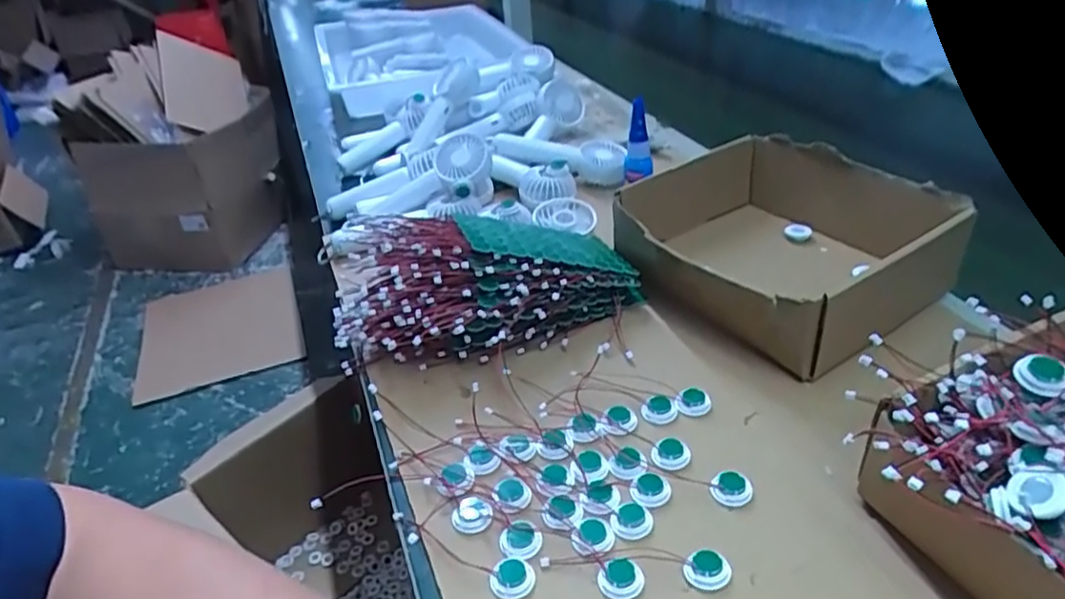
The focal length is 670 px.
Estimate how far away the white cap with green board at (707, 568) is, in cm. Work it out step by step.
Edge pixels: (682, 570), (732, 570)
Real size ≈ 2.5 cm
Apparent size = 732 - 682 = 50 px
Distance from the camera = focal length * real size / apparent size = 670 * 2.5 / 50 = 33.5 cm
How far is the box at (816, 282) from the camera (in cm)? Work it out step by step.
Edge pixels: (617, 192), (932, 305)
Real size ≈ 26.7 cm
Apparent size = sqrt((932 - 617)^2 + (305 - 192)^2) = 335 px
Distance from the camera = focal length * real size / apparent size = 670 * 26.7 / 335 = 53.4 cm
